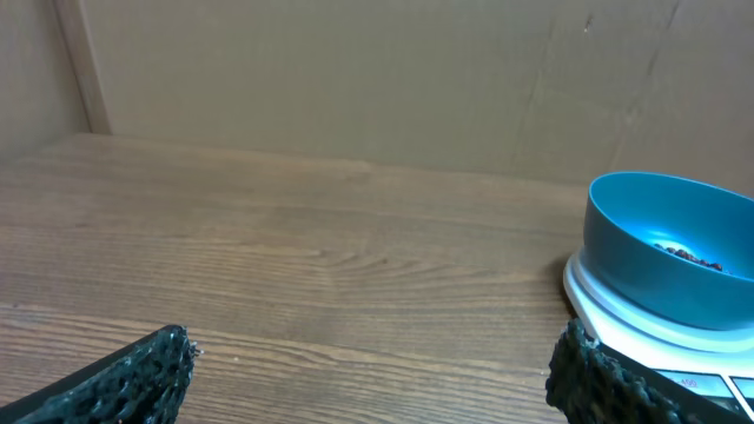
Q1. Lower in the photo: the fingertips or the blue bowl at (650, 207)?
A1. The fingertips are lower in the photo.

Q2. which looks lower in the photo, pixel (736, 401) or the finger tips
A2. In the photo, pixel (736, 401) appears lower than the finger tips.

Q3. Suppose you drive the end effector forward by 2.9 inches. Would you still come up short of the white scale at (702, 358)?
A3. Yes

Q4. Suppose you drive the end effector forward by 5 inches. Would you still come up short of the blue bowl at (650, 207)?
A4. Yes

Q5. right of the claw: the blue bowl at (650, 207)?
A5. Yes

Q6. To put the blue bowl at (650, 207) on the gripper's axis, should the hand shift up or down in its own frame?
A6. For pointing at the blue bowl at (650, 207), the required vertical shift in the gripper frame is down.

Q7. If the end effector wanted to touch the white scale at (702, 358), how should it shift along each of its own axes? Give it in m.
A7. Move the gripper 0.245 metres to the right, 0.152 metres down and 0.138 metres forward.

